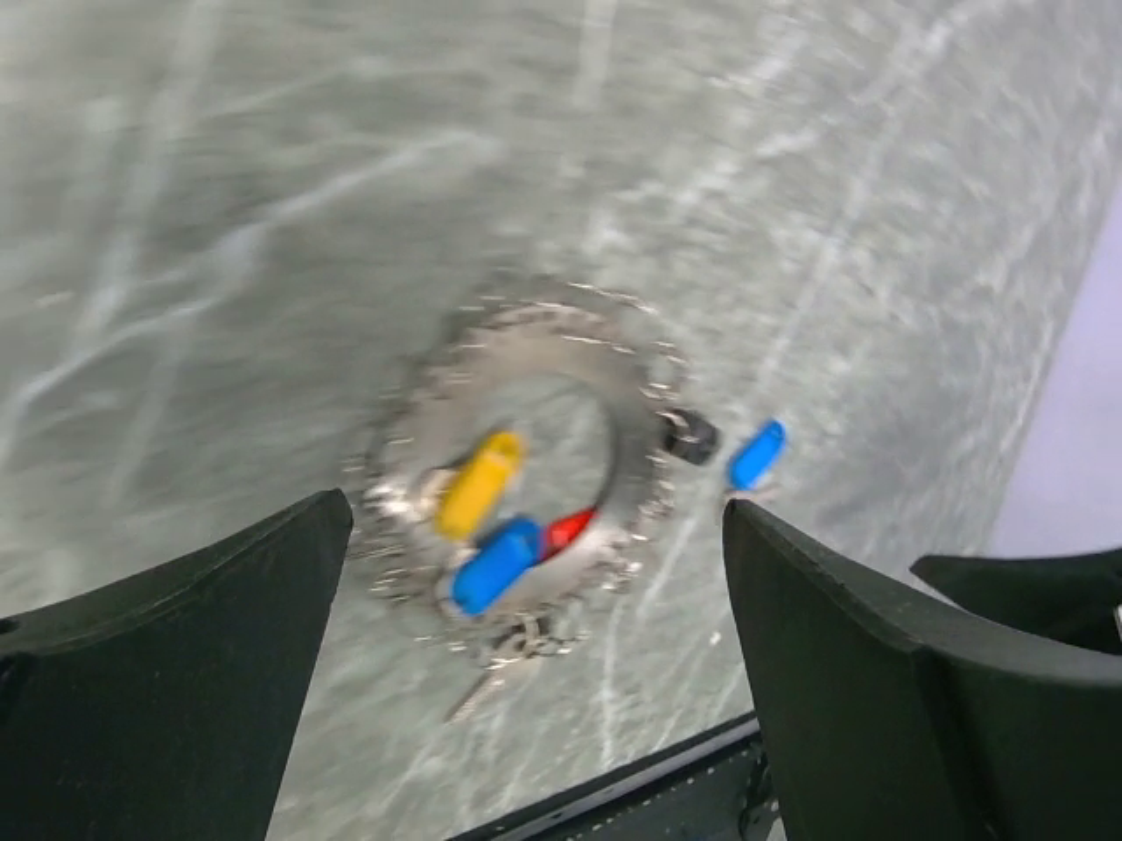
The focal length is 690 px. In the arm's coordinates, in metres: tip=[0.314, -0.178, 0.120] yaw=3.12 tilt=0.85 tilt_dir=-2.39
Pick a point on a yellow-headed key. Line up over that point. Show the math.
Yellow-headed key: pixel (488, 472)
Spot straight below the gripper: (342, 395)
Error right in the picture: about 0.051 m
Error up in the picture: about -0.037 m
Picture right, in the arm's axes = (cos(yaw), sin(yaw)) = (cos(3.12), sin(3.12)) = (-1.000, 0.022)
Picture up, in the arm's axes = (-sin(yaw), cos(yaw)) = (-0.022, -1.000)
Move = error right * picture right + error up * picture up = 0.051 * (-1.000, 0.022) + (-0.037) * (-0.022, -1.000) = (-0.050, 0.038) m
Target = tip + move = (0.314, -0.178) + (-0.050, 0.038) = (0.264, -0.140) m
Length of the move = sqrt((-0.050)^2 + 0.038^2) = 0.063 m
Lined up before moving (within 0.02 m)? 0.063 >= 0.02, so no
